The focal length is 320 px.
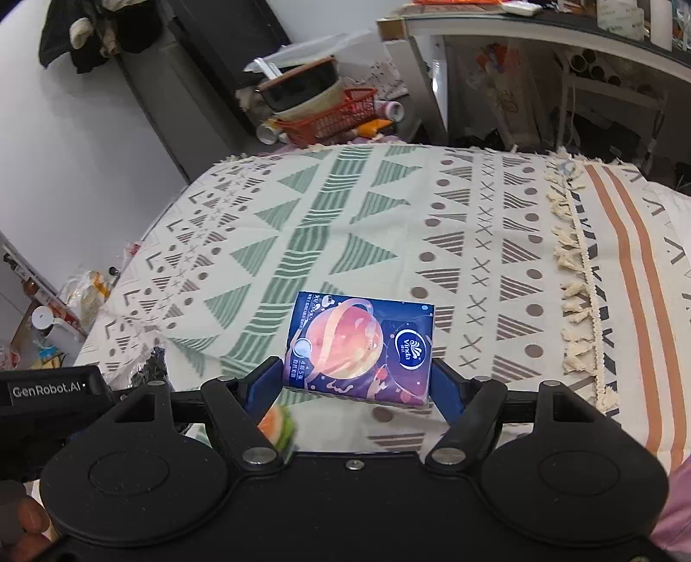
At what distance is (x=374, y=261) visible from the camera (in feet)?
1.187

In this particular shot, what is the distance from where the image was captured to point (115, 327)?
43.8 cm

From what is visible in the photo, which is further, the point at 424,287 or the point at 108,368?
the point at 108,368

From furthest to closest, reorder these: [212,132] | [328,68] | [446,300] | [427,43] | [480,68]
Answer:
[212,132] → [427,43] → [480,68] → [328,68] → [446,300]

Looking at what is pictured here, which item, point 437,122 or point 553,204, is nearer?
point 553,204

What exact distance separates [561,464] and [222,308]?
413mm

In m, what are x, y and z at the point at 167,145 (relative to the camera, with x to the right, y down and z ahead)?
(-0.991, -0.725, 1.376)

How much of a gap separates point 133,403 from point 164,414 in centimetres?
1.4

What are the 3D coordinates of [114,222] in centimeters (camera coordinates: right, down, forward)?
(-113.5, -28.4, 118.6)

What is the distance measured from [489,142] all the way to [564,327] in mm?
730

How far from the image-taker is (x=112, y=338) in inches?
16.77

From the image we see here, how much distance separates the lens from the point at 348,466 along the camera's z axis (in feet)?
0.179

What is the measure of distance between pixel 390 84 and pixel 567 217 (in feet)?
2.150

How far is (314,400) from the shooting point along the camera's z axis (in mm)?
279

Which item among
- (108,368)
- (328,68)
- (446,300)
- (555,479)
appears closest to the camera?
(555,479)

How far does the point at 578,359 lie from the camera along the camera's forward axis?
0.754 ft

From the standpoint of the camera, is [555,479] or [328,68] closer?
[555,479]

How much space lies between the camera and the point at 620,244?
278mm

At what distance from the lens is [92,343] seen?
440 mm

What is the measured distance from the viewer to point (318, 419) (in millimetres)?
268

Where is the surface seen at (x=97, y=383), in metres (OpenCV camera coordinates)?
(-0.109, 0.042, 0.099)

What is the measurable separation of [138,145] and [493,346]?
170.3 centimetres

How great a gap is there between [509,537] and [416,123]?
0.719 metres
